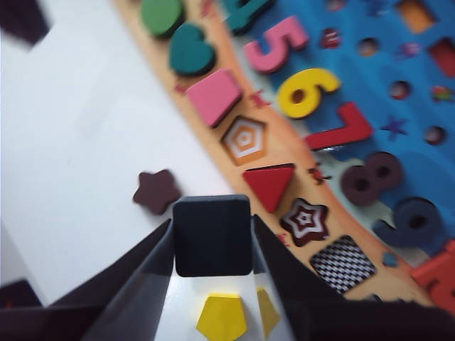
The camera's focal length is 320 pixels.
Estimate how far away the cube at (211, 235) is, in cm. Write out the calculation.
True span ≈ 2.9 cm
Endpoints: (210, 196), (214, 275)
Apparent span = sqrt((214 - 210)^2 + (275 - 196)^2) = 79 px
Distance from the camera = focal length * true span / apparent span = 320 * 2.9 / 79 = 11.7 cm
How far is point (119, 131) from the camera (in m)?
0.257
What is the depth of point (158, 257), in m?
0.094
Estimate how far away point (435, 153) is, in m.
0.219
